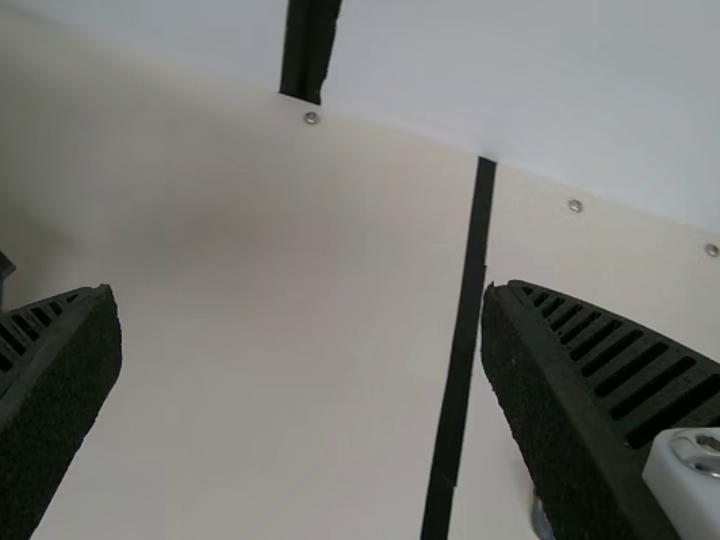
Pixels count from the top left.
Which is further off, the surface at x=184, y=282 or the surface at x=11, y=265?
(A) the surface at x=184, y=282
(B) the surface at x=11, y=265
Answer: (A) the surface at x=184, y=282
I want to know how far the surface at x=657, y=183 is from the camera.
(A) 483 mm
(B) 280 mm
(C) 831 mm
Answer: (A) 483 mm
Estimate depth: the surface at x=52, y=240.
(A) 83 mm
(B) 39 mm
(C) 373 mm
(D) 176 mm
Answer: (C) 373 mm
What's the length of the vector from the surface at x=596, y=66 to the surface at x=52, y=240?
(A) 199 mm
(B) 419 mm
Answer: (B) 419 mm
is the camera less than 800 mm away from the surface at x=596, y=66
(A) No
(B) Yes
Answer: (B) Yes
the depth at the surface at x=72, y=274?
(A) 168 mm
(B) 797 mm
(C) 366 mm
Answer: (C) 366 mm
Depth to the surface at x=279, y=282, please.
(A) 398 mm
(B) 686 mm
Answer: (A) 398 mm
